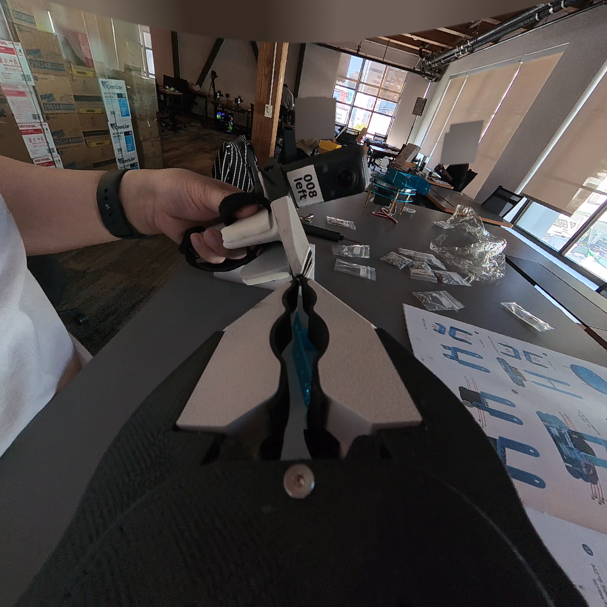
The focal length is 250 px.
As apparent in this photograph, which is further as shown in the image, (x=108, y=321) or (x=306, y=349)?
(x=108, y=321)

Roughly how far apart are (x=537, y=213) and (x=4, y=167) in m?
5.775

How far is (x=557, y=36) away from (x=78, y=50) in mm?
6564

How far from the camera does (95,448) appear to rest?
14.5cm

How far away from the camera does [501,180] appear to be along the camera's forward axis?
4.645m

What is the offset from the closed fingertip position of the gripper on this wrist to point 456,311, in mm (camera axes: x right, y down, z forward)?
(213, 24, 199)

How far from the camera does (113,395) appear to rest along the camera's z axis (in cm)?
16.9

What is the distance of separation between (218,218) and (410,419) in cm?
22.8

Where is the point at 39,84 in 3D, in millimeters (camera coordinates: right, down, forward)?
(-2033, -1687, 1965)

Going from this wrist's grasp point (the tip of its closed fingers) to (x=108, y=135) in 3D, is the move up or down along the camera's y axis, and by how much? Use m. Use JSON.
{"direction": "up", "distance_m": 1.757}

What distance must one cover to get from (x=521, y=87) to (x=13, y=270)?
7.307m

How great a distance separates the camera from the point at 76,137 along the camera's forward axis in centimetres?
235.4

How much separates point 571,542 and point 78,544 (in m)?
0.256

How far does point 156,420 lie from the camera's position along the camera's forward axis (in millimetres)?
65

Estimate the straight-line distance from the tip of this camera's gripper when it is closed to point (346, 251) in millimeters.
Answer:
277

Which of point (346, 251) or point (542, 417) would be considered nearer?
point (542, 417)

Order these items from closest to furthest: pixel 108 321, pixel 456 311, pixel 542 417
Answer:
pixel 542 417 → pixel 456 311 → pixel 108 321

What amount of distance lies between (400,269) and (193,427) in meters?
0.409

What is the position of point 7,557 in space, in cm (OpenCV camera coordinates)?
(-12.6, 10.8, 10.8)

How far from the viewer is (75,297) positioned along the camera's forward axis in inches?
64.70

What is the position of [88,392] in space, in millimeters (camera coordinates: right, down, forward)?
(-141, 58, 167)

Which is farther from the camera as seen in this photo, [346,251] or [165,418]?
[346,251]

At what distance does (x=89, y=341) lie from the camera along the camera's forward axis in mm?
1418

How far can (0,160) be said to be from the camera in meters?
0.224

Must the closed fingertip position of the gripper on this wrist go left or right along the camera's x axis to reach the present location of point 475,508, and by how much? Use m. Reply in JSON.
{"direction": "right", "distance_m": 0.034}

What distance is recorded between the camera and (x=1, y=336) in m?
0.147

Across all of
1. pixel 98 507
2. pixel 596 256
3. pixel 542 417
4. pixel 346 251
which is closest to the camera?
pixel 98 507
